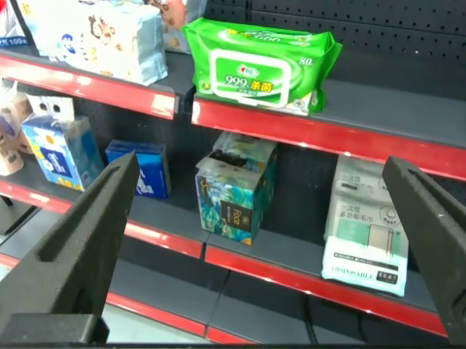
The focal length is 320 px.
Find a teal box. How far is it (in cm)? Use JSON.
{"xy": [61, 140], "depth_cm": 73.5}
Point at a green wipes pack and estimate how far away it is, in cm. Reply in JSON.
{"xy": [262, 66], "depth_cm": 41.9}
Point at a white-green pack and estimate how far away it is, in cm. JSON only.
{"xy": [366, 251], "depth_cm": 69.2}
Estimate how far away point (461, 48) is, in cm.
60.2
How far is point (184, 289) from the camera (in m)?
1.009
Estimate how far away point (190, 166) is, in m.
0.942
